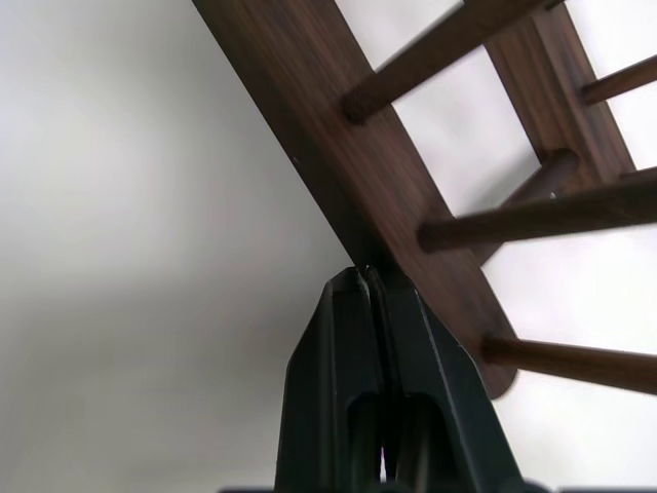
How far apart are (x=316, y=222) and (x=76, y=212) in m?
0.055

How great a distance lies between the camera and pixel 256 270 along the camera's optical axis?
9.8 cm

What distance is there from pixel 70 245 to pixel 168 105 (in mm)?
38

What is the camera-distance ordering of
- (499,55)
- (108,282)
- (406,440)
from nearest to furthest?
1. (406,440)
2. (108,282)
3. (499,55)

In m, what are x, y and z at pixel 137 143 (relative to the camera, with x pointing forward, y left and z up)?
(0.090, 0.042, 0.023)

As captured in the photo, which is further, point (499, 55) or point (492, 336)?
point (499, 55)

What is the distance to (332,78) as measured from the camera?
8.9cm

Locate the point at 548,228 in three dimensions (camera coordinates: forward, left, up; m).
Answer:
(0.068, -0.038, 0.003)

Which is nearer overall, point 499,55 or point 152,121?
point 152,121

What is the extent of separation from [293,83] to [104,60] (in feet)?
0.139

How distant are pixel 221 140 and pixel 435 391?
0.073m

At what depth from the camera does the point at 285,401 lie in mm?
62

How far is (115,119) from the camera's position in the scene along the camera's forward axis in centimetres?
8.8

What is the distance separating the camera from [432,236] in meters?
0.091

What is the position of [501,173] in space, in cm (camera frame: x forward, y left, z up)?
(15.4, -6.8, 2.8)

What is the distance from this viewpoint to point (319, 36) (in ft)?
0.287

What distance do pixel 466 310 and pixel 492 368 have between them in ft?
0.060

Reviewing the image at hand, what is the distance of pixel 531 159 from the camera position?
0.166 metres

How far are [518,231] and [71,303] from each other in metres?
0.087

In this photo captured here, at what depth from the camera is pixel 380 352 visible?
0.069 m

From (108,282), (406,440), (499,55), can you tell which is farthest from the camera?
(499,55)

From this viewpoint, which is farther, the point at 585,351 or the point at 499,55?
the point at 499,55

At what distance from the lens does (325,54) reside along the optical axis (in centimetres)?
8.8
